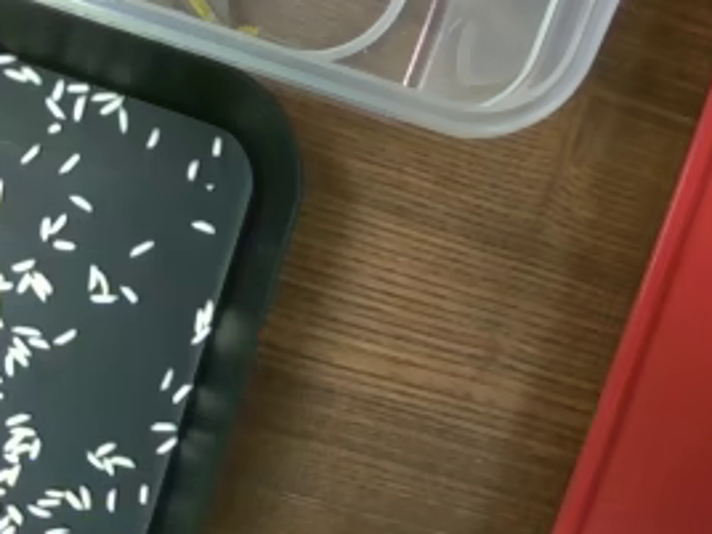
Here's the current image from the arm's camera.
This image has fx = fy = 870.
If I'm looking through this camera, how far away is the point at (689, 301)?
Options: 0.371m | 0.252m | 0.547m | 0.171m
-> 0.252m
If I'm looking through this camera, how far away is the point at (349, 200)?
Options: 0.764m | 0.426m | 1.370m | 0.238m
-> 0.238m
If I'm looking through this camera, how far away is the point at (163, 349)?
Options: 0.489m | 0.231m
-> 0.231m
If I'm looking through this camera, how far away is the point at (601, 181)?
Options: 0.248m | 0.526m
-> 0.248m
